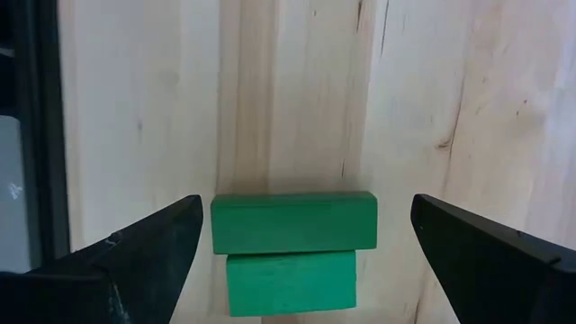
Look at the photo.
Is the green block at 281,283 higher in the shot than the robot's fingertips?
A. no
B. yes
A
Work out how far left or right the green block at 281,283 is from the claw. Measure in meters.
0.013m left.
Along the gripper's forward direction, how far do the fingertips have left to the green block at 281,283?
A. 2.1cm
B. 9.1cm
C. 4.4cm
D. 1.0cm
D
